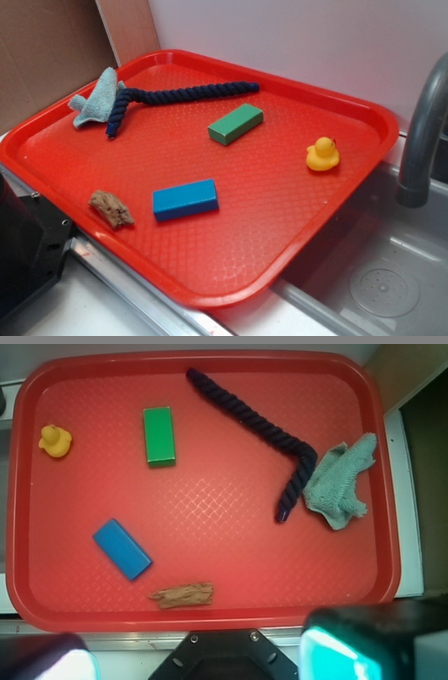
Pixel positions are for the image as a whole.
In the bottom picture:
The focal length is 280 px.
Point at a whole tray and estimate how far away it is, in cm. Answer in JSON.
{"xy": [199, 614], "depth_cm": 28.2}
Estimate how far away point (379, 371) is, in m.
0.298
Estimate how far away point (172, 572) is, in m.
0.294
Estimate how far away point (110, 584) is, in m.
0.291
